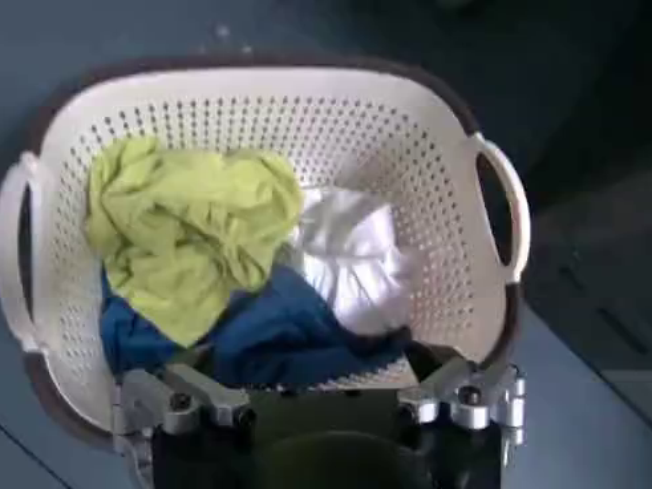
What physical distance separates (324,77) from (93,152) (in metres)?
0.233

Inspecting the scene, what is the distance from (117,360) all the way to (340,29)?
59.7 centimetres

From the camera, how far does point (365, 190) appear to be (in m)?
0.563

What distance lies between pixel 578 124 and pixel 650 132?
136 mm

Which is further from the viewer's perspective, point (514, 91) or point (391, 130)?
point (514, 91)

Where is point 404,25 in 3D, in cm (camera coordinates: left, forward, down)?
(-13.0, 74.5, -36.6)

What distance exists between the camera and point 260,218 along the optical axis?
477 millimetres

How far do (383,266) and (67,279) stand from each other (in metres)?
0.311

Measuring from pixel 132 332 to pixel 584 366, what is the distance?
595mm

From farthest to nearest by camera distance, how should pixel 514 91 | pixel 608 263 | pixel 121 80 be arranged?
pixel 514 91 > pixel 608 263 > pixel 121 80

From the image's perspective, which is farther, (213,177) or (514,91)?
(514,91)

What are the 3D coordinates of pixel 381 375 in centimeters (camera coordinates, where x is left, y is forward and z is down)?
(-5.5, 44.5, 13.1)

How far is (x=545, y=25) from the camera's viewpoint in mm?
814

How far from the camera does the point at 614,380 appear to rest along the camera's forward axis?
0.618 metres

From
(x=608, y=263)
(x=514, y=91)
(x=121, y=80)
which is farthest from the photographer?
(x=514, y=91)

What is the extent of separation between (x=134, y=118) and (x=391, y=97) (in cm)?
24.9

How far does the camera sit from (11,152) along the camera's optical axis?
54.4 cm

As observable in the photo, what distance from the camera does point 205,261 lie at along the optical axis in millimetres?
451

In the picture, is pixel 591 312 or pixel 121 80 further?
pixel 591 312

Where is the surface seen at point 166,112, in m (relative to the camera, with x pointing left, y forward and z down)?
(0.153, 0.409, -0.127)

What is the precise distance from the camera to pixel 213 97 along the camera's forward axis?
15.97 inches

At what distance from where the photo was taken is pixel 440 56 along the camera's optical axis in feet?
2.437

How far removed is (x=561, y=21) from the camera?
82.5cm
